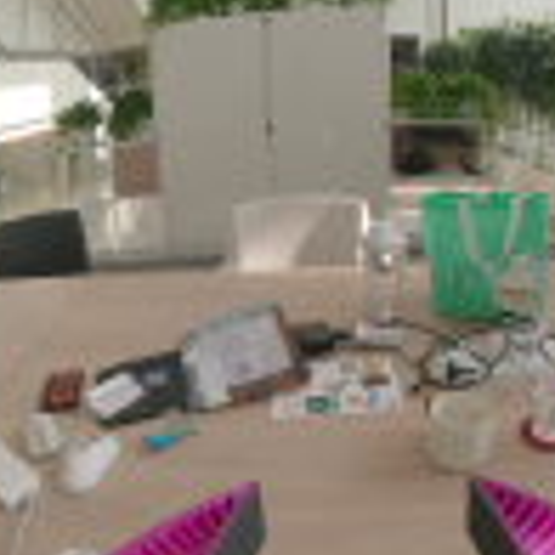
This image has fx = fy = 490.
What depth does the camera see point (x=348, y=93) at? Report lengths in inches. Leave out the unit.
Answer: 118.4
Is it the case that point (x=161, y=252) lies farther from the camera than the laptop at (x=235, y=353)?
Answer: yes
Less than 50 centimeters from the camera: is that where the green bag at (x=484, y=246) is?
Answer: no
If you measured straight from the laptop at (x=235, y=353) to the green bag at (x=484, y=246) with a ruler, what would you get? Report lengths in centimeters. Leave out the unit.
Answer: 51.3
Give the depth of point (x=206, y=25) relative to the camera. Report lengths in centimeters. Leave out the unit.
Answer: 287.9
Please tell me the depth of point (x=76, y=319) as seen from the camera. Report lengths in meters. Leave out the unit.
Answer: 1.126
